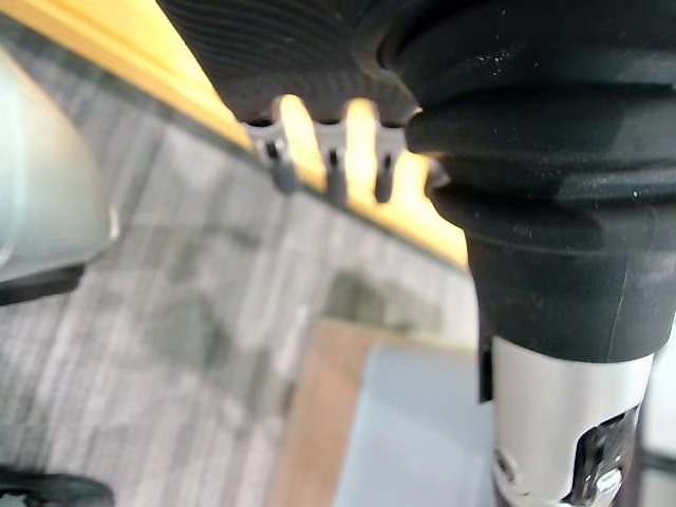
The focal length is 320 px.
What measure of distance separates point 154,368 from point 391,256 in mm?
613

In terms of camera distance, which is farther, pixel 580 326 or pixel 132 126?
pixel 132 126

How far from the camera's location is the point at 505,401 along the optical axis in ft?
0.26

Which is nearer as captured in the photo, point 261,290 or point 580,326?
point 580,326

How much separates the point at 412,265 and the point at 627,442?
2.953 ft

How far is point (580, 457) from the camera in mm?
72

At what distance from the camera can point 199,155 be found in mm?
592

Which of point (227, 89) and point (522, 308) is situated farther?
point (227, 89)

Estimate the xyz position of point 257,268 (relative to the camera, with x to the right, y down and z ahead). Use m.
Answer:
(-0.189, 0.014, 0.665)

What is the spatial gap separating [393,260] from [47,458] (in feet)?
2.56

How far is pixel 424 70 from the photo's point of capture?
6.1 centimetres

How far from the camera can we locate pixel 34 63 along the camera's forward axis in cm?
44.3

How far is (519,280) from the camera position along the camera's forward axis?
0.06 meters

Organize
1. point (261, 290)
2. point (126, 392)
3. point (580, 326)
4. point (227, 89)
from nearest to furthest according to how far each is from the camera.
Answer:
point (580, 326)
point (227, 89)
point (126, 392)
point (261, 290)

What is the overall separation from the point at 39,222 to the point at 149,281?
46.6 centimetres

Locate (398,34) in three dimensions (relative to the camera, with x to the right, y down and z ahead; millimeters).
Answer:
(10, -43, 61)

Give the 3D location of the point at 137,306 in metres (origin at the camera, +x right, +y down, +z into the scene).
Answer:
(-0.347, 0.074, 0.527)

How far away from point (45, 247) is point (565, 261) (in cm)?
18.5

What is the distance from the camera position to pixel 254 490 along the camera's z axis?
2.125 ft

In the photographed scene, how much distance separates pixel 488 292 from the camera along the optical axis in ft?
0.24

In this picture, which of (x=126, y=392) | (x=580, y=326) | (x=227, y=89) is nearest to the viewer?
(x=580, y=326)

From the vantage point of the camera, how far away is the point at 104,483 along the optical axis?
0.49 metres

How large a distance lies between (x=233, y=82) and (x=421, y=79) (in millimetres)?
52
